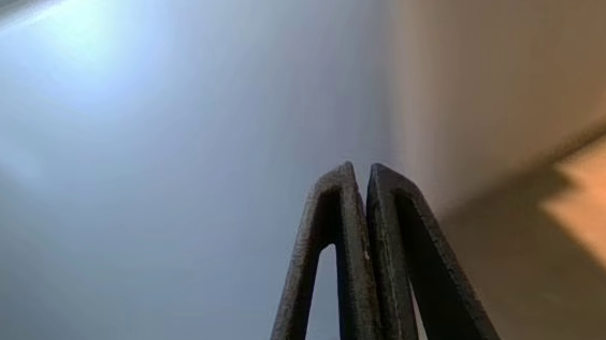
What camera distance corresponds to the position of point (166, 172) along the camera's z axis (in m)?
0.70

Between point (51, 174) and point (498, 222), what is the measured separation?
86.1cm

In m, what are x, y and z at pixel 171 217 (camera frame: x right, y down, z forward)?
(-0.144, 0.052, 0.752)

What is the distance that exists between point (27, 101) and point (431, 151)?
632mm

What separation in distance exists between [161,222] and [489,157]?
1.998ft

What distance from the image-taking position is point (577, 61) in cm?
109.3

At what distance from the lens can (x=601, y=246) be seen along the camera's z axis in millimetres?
1199

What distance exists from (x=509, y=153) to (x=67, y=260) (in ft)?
2.48

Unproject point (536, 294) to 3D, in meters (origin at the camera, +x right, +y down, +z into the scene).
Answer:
(0.393, 0.210, 1.157)

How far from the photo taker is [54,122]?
608mm

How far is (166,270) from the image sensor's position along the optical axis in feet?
2.62

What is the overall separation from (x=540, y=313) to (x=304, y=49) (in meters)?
0.69

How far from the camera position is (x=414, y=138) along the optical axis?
1006 millimetres

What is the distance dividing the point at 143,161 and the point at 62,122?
3.73 inches

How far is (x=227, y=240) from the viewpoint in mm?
821

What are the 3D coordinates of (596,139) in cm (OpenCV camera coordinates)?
(57.3, -5.8, 135.4)

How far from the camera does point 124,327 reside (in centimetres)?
82.7

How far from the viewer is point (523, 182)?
131.3 cm
